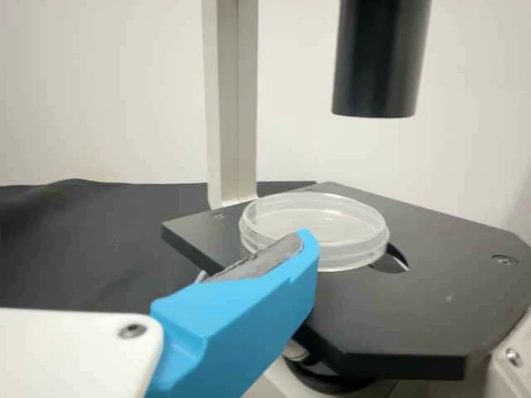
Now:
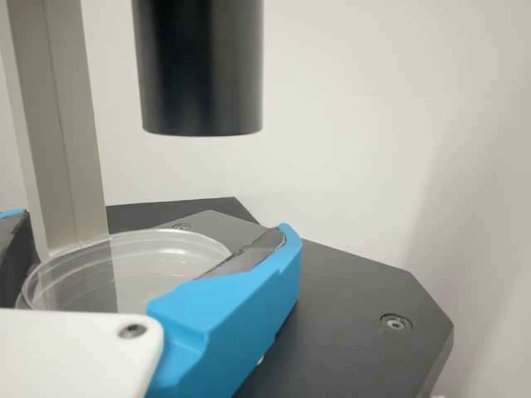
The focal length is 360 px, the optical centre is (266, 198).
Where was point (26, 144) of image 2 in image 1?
[216, 152]
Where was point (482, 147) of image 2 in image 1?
out of view
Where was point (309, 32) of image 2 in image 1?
hidden
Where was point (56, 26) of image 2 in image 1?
[245, 75]
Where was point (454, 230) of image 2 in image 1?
out of view
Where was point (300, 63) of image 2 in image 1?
hidden
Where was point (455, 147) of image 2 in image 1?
out of view
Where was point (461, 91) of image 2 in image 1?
out of view
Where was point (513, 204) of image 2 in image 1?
out of view
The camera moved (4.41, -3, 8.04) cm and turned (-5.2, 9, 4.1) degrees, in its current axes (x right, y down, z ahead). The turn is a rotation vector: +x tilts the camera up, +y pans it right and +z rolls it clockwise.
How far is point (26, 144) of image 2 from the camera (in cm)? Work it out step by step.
Match in image 1: (216, 152)
Lens distortion: small
With the camera's turn undone = (216, 152) rotated by (5.2, -9, -4.1) degrees = (151, 122)
Disparity in x = 151 - 26 = 125 px
Pixels from centre = 151 - 266 = -115 px
Depth = (focal length * move right - pixels from centre * move ahead) / disparity = (360 * 4.41 - (-115) * 8.04) / 125 = (1587.6 - (-924.6)) / 125 = 2512.2 / 125 = 20.1 cm
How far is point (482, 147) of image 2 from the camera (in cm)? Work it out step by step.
Match in image 1: out of view, so can't triangulate
Depth ~ 29.2 cm
